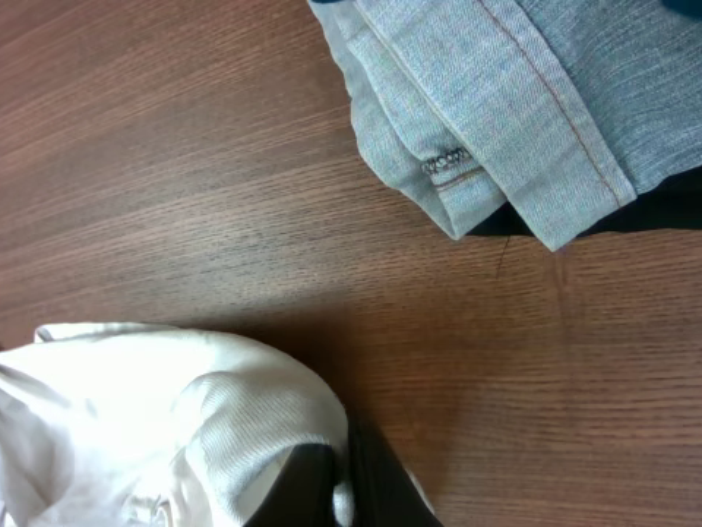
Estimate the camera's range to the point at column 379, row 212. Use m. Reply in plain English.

In camera coordinates, the point at column 379, row 212 has a depth of 0.230 m.

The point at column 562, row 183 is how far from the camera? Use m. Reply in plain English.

From where the picture was taken, the point at column 562, row 183 is about 0.156 m away.

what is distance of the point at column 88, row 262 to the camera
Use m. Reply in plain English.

Measured from the camera, the point at column 88, row 262 is 0.310 m away.

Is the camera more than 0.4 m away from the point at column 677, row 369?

nope

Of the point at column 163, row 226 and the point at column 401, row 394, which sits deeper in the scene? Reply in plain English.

Between the point at column 401, row 394 and the point at column 163, row 226, the one that lies farther from the camera is the point at column 163, row 226.

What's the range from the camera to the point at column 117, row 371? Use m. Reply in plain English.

The point at column 117, row 371 has a depth from the camera of 0.303 m.

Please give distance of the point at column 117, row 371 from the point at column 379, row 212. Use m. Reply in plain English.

Taking depth into account, the point at column 117, row 371 and the point at column 379, row 212 are 0.202 m apart.

